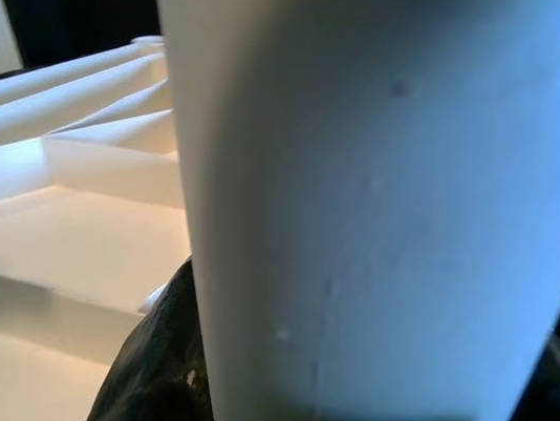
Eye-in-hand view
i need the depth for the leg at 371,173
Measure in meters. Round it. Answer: 0.05 m
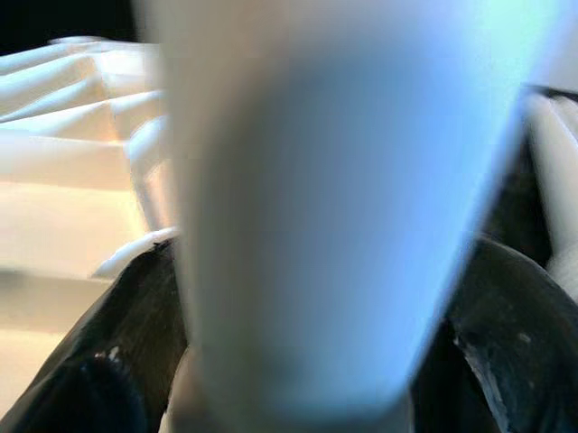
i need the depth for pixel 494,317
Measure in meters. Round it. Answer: 0.07 m
